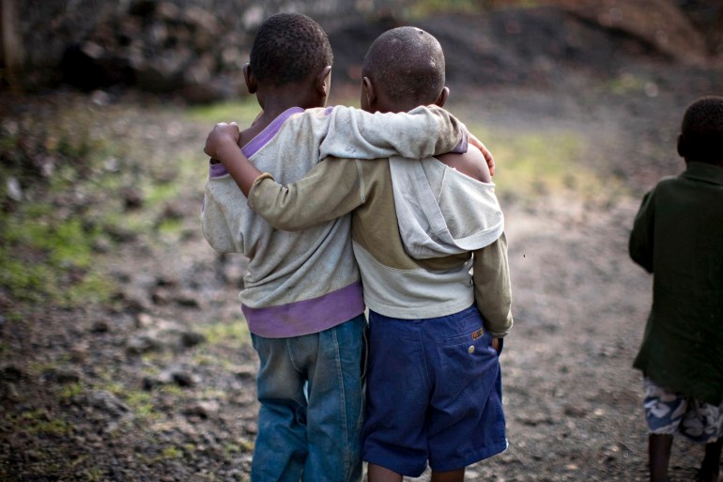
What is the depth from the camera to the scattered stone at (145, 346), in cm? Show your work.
Edge pixels: (125, 345), (161, 345)
Real size across the view ~ 17.9 cm
Size in pixels = 161 - 125 = 36 px
Focal length ~ 710 px
Depth = focal length * real size / size in pixels = 710 * 17.9 / 36 = 353.0 cm
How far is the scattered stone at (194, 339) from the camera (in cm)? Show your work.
Edge pixels: (180, 340), (205, 338)
Real size across the view ~ 12.7 cm
Size in pixels = sqrt((205 - 180)**2 + (340 - 338)**2) = 25 px
Depth = focal length * real size / size in pixels = 710 * 12.7 / 25 = 360.7 cm
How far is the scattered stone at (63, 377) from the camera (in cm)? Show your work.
Edge pixels: (43, 374), (79, 378)
Real size across the view ~ 16.3 cm
Size in pixels = sqrt((79 - 43)**2 + (378 - 374)**2) = 36 px
Depth = focal length * real size / size in pixels = 710 * 16.3 / 36 = 321.5 cm
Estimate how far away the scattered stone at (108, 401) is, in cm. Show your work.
Edge pixels: (88, 393), (129, 412)
Real size across the view ~ 18.6 cm
Size in pixels = sqrt((129 - 88)**2 + (412 - 393)**2) = 45 px
Depth = focal length * real size / size in pixels = 710 * 18.6 / 45 = 293.5 cm
